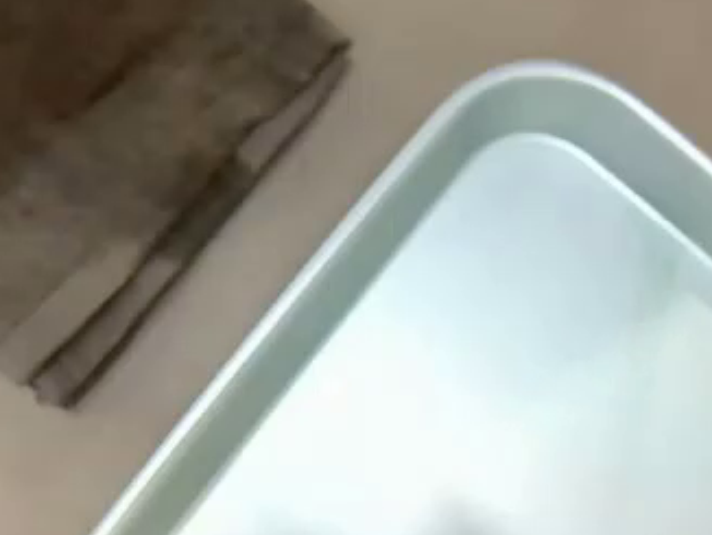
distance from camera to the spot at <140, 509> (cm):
21.2
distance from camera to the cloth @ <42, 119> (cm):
25.4
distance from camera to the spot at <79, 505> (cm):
23.3
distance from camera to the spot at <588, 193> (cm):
27.7
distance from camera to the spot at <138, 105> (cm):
25.8
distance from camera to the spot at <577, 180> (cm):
27.8
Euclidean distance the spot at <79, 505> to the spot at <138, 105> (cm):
13.2
